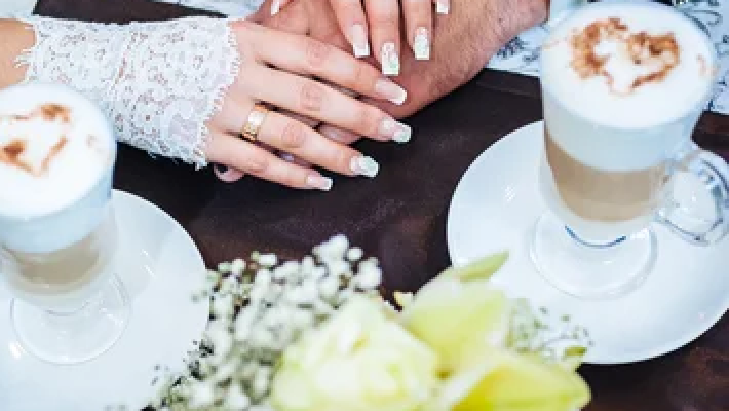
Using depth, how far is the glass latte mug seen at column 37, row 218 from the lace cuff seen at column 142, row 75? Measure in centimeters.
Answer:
The segment joining the glass latte mug seen at column 37, row 218 and the lace cuff seen at column 142, row 75 has a length of 19 cm.
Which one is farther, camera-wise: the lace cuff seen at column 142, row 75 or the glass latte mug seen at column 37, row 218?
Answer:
Between the lace cuff seen at column 142, row 75 and the glass latte mug seen at column 37, row 218, the more distant from the lens is the lace cuff.
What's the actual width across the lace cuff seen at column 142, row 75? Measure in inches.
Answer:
The width of the lace cuff seen at column 142, row 75 is 3 in.
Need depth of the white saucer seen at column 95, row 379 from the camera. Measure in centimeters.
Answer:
The distance between the lens and the white saucer seen at column 95, row 379 is 88 cm.
